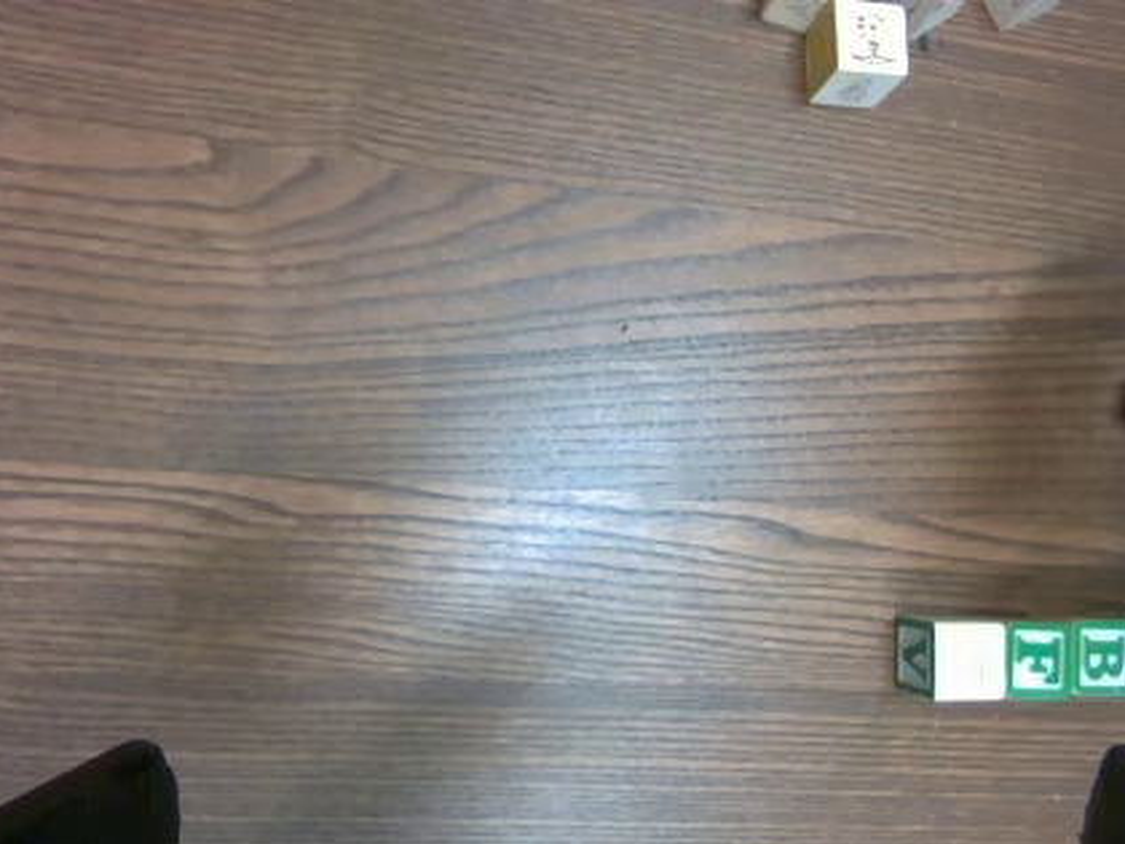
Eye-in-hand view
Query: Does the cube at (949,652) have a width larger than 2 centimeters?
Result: Yes
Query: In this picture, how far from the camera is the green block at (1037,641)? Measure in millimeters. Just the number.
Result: 339
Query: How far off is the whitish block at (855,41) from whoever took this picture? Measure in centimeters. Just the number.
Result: 34.2
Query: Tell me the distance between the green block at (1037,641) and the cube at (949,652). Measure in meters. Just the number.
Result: 0.039
